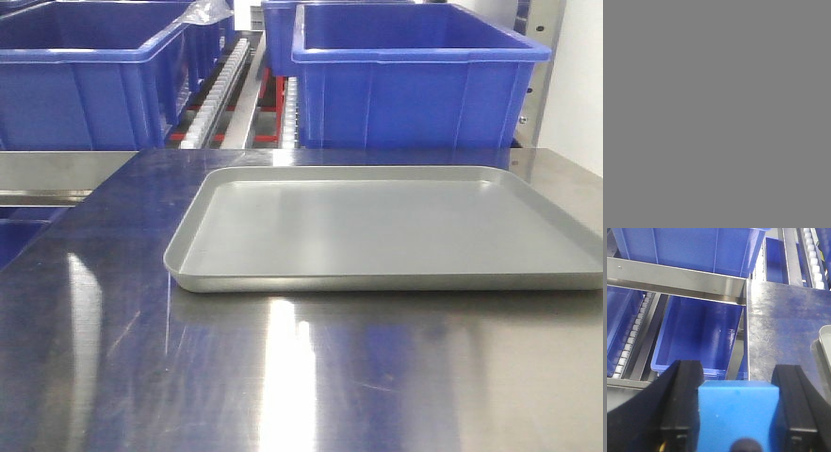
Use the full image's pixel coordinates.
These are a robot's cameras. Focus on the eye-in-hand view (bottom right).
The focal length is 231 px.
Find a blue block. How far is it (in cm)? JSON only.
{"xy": [738, 415], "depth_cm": 9.1}
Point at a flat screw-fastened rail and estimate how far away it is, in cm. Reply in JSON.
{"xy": [666, 281], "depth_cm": 58.4}
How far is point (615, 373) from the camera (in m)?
0.93
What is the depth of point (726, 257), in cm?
52.7
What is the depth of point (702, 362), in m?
0.98
